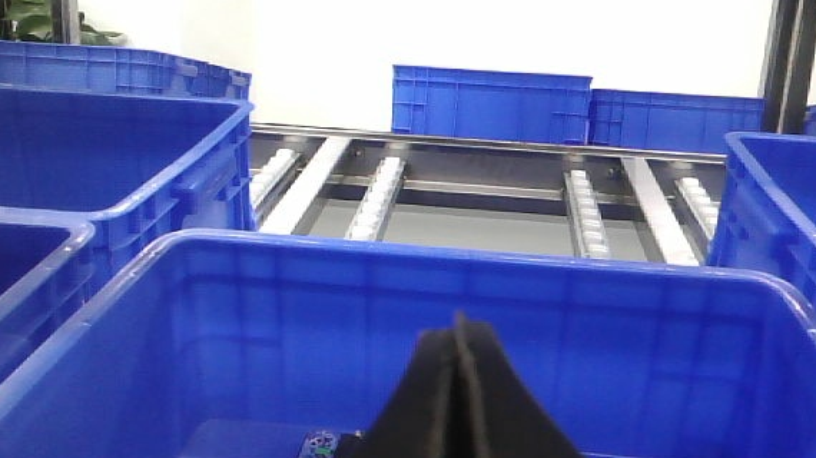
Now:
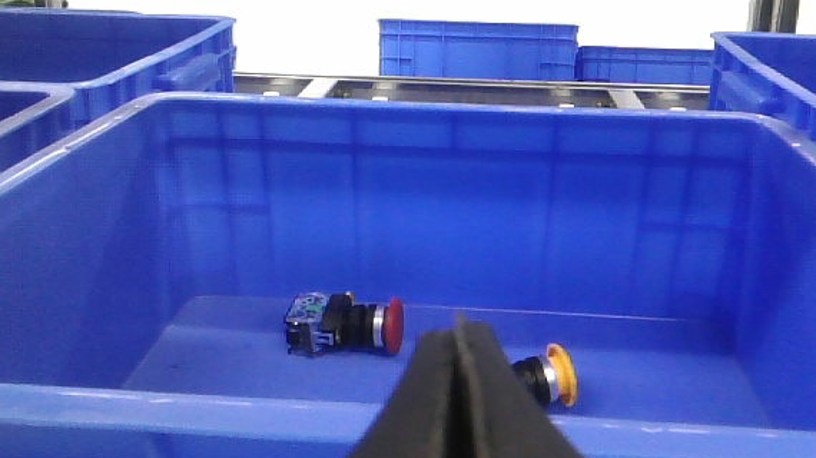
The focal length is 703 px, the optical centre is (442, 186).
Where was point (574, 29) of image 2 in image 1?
[588, 80]
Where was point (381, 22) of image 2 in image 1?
[396, 67]
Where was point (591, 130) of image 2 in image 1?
[604, 284]
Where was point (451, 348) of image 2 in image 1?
on the gripper
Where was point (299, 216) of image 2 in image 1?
[311, 350]
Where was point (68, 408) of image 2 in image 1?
out of view
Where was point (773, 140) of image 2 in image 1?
[786, 313]
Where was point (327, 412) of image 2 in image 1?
out of view
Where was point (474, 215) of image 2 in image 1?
hidden
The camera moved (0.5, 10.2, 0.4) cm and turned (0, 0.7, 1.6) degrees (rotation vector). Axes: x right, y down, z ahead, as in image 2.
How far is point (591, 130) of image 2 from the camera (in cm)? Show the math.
In image 1: (604, 284)
Lens distortion: small
Corrected for the turn = (604, 284) rotated by (0, -0.7, -1.6) degrees = (598, 279)
Parallax in y = 279 - 130 = 149 px
Pixels from centre = 279 - 186 = 93 px
Depth = (focal length * move down - pixels from centre * move ahead) / parallax = (703 * 10.2 - 93 * 0.4) / 149 = (7170.6 - 37.2) / 149 = 7133.4 / 149 = 47.9 cm
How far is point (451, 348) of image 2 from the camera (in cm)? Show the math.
In image 1: it moves with the camera, so can't triangulate
Estimated depth ≈ 10.3 cm
